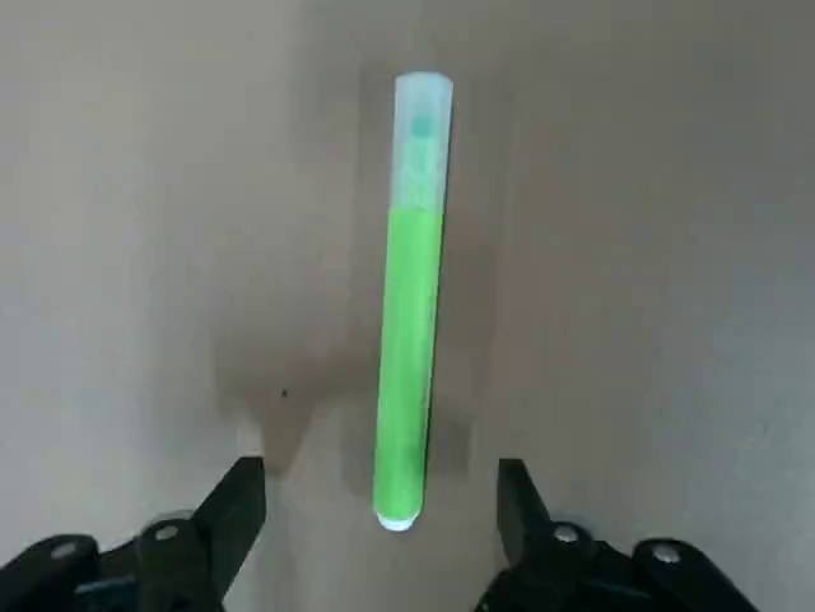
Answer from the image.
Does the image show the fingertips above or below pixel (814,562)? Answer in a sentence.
The fingertips appear above pixel (814,562) in the image.
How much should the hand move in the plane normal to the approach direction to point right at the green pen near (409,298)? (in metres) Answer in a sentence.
Move 0.008 meters to the right and 0.056 meters up to align with the green pen near (409,298).
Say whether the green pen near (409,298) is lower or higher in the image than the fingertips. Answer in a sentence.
The green pen near (409,298) is higher in the image.
